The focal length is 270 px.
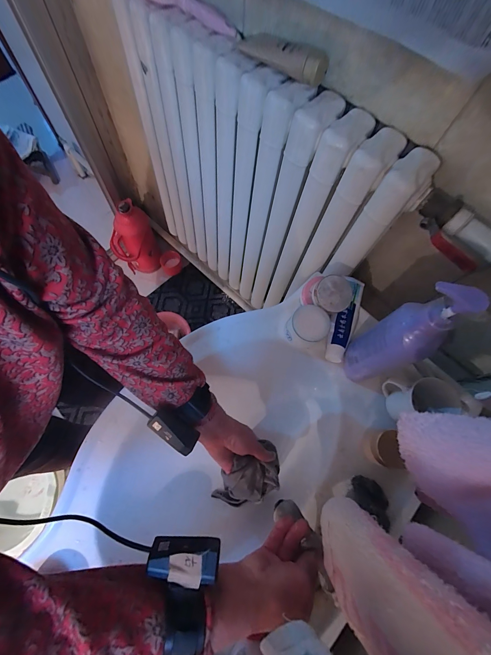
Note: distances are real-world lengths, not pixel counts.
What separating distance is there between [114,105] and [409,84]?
3.530ft

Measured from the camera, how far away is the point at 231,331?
557 mm

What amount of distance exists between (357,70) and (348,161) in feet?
0.40

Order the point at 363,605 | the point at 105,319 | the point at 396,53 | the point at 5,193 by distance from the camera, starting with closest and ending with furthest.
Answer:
the point at 5,193, the point at 363,605, the point at 105,319, the point at 396,53

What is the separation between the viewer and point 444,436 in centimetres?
21.8

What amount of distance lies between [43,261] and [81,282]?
0.143 feet

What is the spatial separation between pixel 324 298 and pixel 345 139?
250 millimetres

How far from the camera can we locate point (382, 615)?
7.61 inches

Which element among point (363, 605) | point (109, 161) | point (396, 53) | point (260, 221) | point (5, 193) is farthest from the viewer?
point (109, 161)

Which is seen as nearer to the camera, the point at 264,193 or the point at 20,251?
the point at 20,251

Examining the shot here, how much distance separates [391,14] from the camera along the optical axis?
35.2 centimetres

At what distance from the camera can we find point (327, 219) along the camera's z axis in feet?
1.80

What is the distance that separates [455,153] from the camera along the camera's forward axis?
42.5 centimetres

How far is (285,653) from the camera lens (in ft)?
0.65

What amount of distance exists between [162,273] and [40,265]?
1.33 meters

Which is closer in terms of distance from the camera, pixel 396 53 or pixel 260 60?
pixel 396 53

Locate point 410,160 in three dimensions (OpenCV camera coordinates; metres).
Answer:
(0.247, -0.251, 0.436)

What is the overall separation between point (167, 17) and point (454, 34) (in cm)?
46.4

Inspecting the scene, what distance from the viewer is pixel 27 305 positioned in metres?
0.21

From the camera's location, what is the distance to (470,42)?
0.32 meters

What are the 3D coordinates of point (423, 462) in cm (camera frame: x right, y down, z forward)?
(15.4, 11.8, 23.8)

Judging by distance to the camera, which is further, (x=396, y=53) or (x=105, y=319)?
(x=396, y=53)

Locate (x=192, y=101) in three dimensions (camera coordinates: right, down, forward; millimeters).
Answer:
(-117, -482, 598)
